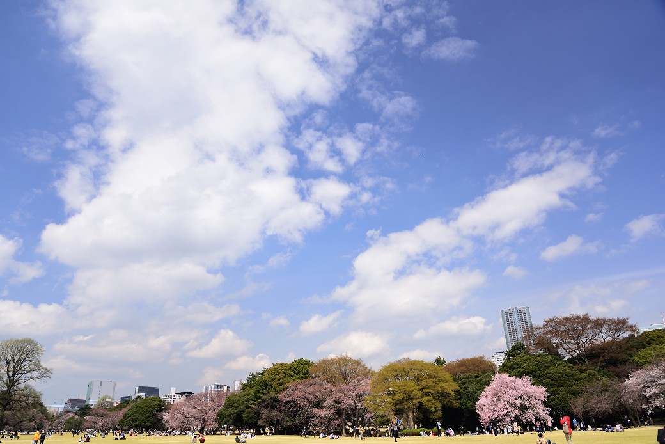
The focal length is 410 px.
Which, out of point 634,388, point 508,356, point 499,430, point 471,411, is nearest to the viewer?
point 634,388

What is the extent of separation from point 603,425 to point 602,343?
1409cm

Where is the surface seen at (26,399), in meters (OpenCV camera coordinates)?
(-46.95, 27.23, 62.47)

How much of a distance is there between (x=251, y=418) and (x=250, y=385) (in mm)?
6836

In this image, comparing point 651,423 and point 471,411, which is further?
point 471,411

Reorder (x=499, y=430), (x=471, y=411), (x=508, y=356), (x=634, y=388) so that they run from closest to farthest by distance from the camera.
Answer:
1. (x=634, y=388)
2. (x=499, y=430)
3. (x=471, y=411)
4. (x=508, y=356)

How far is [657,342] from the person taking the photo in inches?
2114

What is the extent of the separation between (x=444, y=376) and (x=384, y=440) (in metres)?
13.7

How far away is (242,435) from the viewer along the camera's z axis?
61.1m

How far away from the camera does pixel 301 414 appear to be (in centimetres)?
6369

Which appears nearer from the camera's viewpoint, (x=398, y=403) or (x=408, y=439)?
(x=408, y=439)

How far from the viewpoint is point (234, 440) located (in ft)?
169

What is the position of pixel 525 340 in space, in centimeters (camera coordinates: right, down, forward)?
(3383, 2074, 7119)

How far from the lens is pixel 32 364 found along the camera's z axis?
62125 mm

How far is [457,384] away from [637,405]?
2076cm

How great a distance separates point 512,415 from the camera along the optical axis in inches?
1871

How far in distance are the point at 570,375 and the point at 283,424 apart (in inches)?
1697

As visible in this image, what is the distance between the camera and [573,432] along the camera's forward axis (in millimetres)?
41531

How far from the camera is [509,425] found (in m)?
47.6

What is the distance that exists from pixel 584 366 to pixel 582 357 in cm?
697

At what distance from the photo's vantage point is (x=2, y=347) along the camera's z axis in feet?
201

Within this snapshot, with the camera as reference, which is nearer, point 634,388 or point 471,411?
point 634,388

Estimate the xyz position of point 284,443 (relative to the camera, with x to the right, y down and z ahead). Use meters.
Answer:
(-4.67, 21.37, 39.38)
